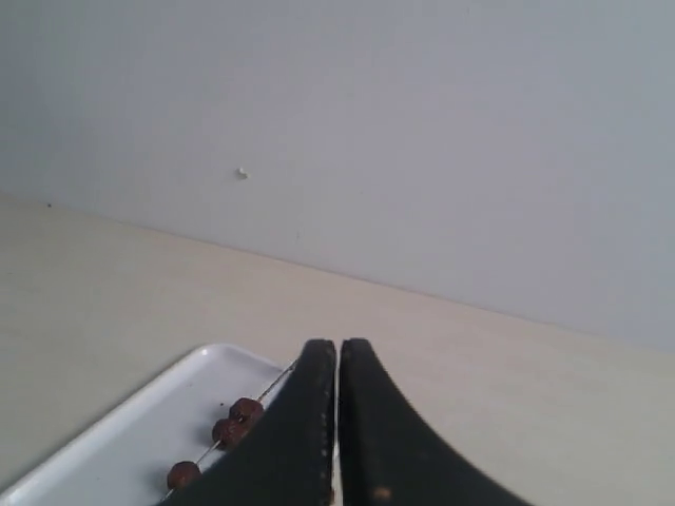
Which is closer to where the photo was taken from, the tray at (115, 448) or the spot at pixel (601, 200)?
The tray at (115, 448).
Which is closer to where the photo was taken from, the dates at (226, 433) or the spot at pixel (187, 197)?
The dates at (226, 433).
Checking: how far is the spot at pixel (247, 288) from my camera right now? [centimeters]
68.8 cm.
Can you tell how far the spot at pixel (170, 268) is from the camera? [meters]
0.728 m.
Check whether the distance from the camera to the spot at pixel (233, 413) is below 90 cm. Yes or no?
Yes.
